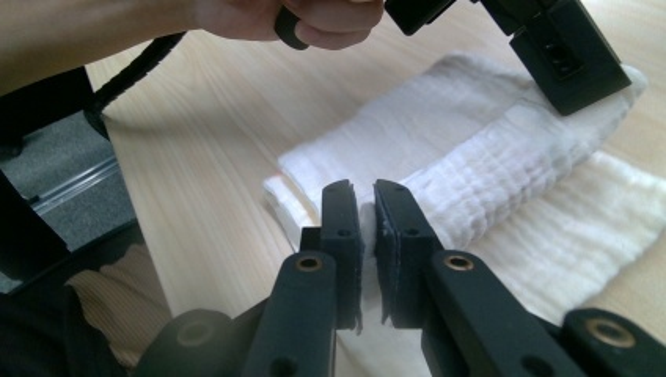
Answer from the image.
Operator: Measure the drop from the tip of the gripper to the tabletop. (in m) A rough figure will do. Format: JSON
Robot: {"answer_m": 0.06}
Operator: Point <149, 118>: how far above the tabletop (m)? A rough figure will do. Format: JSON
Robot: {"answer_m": 0.00}
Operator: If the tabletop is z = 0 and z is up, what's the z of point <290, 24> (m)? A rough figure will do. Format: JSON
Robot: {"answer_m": 0.07}
